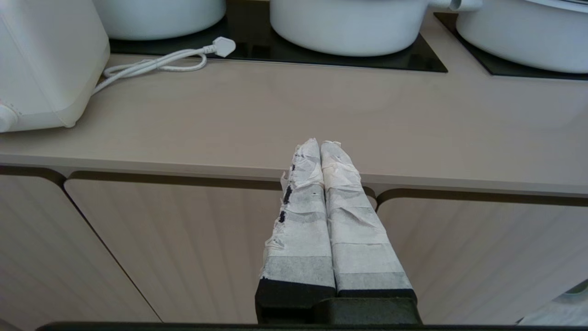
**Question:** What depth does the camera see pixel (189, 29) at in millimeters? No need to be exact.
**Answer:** approx. 578 millimeters

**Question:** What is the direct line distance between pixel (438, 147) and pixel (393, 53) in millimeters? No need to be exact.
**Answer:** approx. 282 millimeters

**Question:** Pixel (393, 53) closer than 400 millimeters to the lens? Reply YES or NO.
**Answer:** NO

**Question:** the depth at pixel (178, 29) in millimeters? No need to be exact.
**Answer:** approx. 567 millimeters

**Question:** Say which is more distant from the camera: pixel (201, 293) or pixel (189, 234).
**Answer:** pixel (201, 293)

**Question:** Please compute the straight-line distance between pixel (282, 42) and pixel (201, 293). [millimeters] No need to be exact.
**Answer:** approx. 528 millimeters

